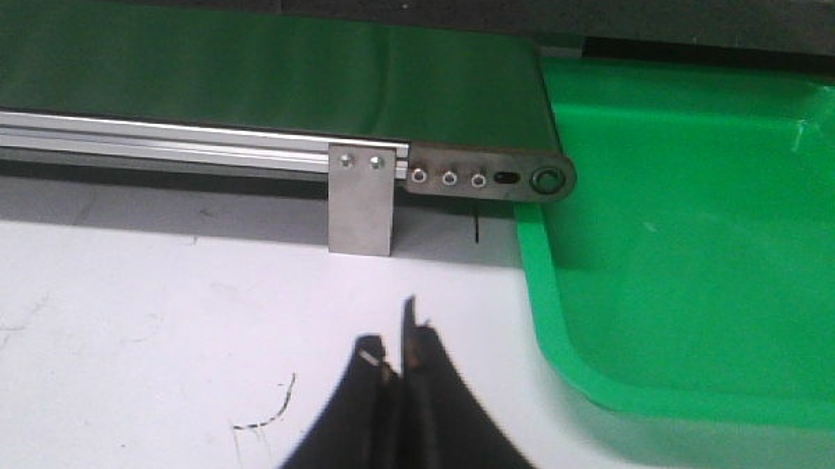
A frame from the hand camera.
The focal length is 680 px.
Prompt: Please say if the green tray at pixel (682,274) is on the left or right of the tool.
Response: Right.

Prompt: How much does the wrist need to advance for the fingertips to be even with the green tray at pixel (682,274), in centimetres? A rough figure will do.
Response: About 23 centimetres.

